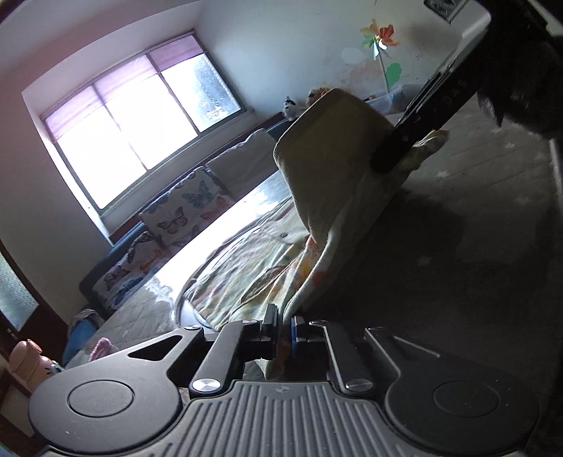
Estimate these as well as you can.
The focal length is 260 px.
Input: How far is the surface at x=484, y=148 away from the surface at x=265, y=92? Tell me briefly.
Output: Looks like 2.648 metres.
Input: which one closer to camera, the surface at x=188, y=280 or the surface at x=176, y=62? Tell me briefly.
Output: The surface at x=188, y=280.
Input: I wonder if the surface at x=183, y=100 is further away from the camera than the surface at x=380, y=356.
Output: Yes
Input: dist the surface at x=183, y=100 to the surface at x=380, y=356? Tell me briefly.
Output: Somewhere around 3.109 metres.
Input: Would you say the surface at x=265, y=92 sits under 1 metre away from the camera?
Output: No
